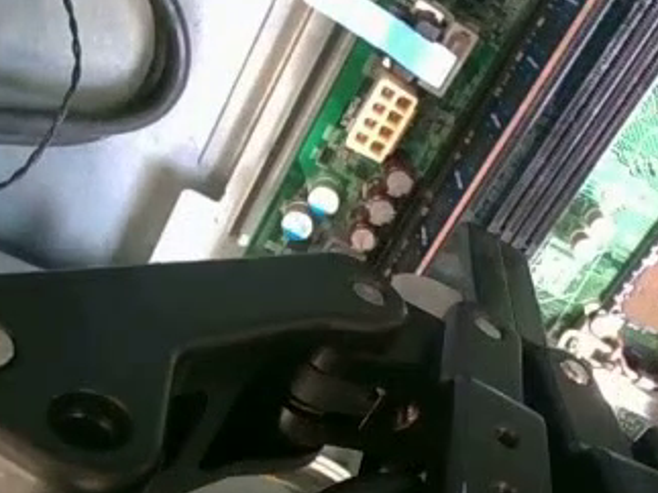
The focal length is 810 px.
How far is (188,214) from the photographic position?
225mm

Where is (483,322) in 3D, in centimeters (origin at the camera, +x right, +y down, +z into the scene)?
(2.3, 1.1, 11.7)

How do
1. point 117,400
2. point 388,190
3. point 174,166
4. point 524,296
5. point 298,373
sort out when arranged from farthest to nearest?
1. point 174,166
2. point 388,190
3. point 524,296
4. point 298,373
5. point 117,400

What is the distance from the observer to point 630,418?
0.779 feet

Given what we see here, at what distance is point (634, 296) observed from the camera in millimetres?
221

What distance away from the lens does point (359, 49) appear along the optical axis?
19.8cm

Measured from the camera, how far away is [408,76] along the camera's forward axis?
189 mm

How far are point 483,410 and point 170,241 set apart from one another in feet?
0.496

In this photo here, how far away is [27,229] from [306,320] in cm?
16.4

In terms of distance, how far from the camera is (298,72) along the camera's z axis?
0.211 m

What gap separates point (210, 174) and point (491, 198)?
3.05 inches

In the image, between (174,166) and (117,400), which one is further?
(174,166)

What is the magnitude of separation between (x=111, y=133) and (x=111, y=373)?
5.92 inches

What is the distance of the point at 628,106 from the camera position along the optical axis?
194 mm

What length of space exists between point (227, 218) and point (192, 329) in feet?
0.469

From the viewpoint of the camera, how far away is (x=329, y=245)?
21.3 cm

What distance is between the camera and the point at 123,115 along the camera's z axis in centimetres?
21.7

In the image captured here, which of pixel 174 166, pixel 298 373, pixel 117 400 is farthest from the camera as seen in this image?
pixel 174 166

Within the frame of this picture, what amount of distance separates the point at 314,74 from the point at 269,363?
0.417ft

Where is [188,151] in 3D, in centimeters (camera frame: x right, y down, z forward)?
(-3.7, -2.5, 22.8)

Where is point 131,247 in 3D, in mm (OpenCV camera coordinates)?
(-55, 1, 240)

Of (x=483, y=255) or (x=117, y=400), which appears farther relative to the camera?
(x=483, y=255)
